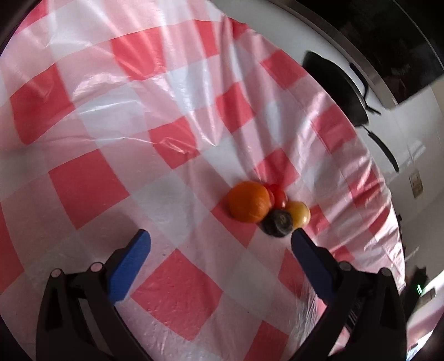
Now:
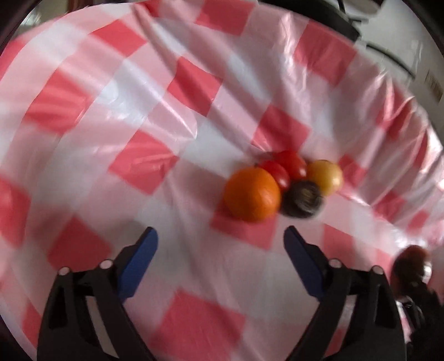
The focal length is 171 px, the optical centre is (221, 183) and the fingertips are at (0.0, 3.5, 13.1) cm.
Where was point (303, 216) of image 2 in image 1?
[275, 234]
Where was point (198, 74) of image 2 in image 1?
[242, 101]
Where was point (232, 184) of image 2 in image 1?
[238, 188]
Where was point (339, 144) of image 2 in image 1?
[315, 195]
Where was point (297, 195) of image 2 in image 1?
[277, 217]
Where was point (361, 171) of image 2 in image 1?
[325, 222]
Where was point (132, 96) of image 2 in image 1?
[193, 89]
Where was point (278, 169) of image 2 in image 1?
[270, 194]
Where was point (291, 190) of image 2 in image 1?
[273, 212]
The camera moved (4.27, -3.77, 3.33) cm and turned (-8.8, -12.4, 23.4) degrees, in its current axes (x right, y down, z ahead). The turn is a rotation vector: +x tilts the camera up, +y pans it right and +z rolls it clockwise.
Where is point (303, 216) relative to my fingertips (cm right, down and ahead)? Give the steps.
Match in image 1: (275, 234)
Lens distortion: small
Without the rotation = (275, 234) rotated by (8.8, 12.4, -23.4) degrees = (329, 176)
Shift in y = 176 - 216 = -40 px
Pixels from centre = 176 - 183 = -7 px
Depth = (focal length × move down - pixels from centre × move ahead) / shift = (171 × (-3.77) - (-7) × 3.33) / (-40) = (-644.67 - (-23.31)) / (-40) = -621.36 / (-40) = 15.5 cm
Right of the camera ≈ 8.2 cm
Down from the camera ≈ 3.3 cm
Offset = (right, down, depth) - fingertips = (8.2, 3.3, 15.5) - (0.0, 3.5, 13.1) = (8.2, -0.2, 2.4) cm
Between the fingers? no
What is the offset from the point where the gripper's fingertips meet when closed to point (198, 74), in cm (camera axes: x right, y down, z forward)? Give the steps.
Match in image 1: (242, 101)
Lens distortion: large, but it has little effect on this depth
Without the rotation = (242, 101) rotated by (8.8, 12.4, -23.4) degrees = (239, 53)
Shift in x = 239 - 198 = 41 px
Pixels from centre = 239 - 221 = 18 px
Depth = (focal length × move right - pixels from centre × move ahead) / shift = (171 × 4.27 - 18 × 3.33) / 41 = (730.17 - 59.94) / 41 = 670.23 / 41 = 16.3 cm
Right of the camera ≈ -2.5 cm
Down from the camera ≈ -12.2 cm
Offset = (right, down, depth) - fingertips = (-2.5, -12.2, 16.3) - (0.0, 3.5, 13.1) = (-2.5, -15.7, 3.2) cm
Between the fingers? no
